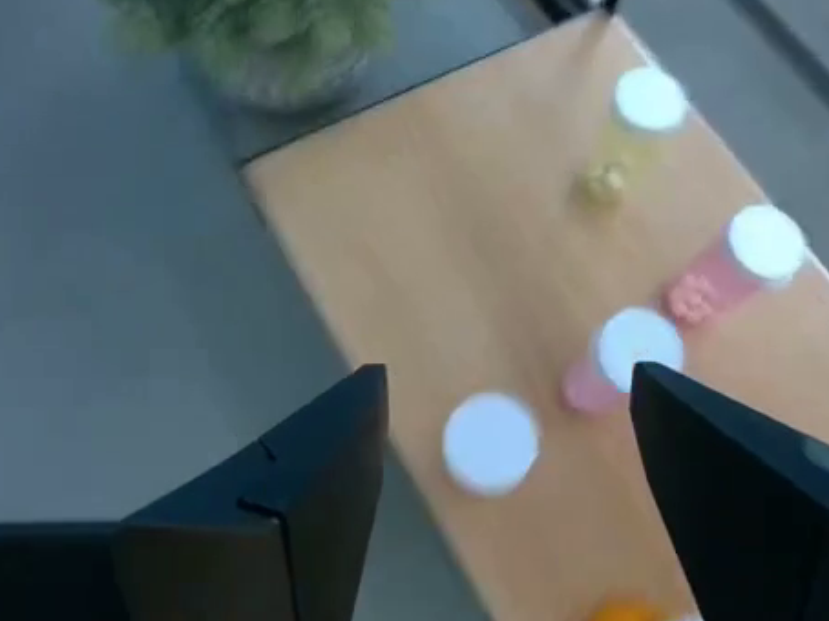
1. If I stand where the camera is, which way do I move my hand to go from the white cap at pixel (490, 433) to the yellow-green medicine bottle at pixel (647, 114), left or right?
Options: left | right
right
2. Which direction, left or right, must x grow across the image so that the white cap at pixel (490, 433) gets a smaller x than the pink bottle at pixel (753, 260)?
Options: right | left
right
